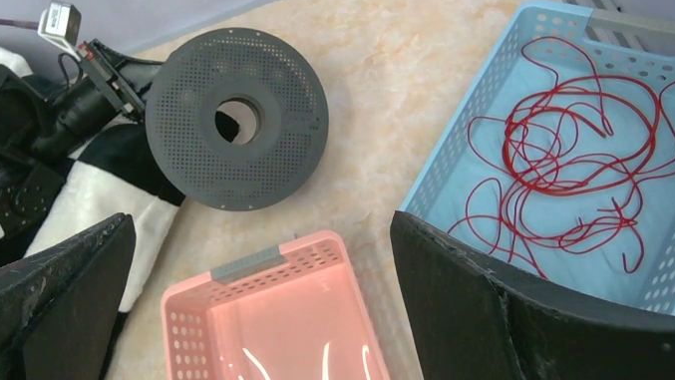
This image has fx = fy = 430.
Prompt: How broad is the perforated flange near (233, 64)? (in mm) No need to be exact.
Response: Close to 196 millimeters.

Prompt: Looking at this photo, what's the depth of the blue basket near (656, 290)? (in mm) No need to be exact.
Response: I'd say 355 millimeters.

Prompt: Could you work out the distance between the blue basket near (656, 290) and the perforated flange near (233, 64)? (in mm) No need to be exact.
Response: ~433 millimeters

Prompt: What's the depth of the perforated flange near (233, 64) in this frame? (in mm) No need to be exact.
Response: I'd say 463 millimeters.

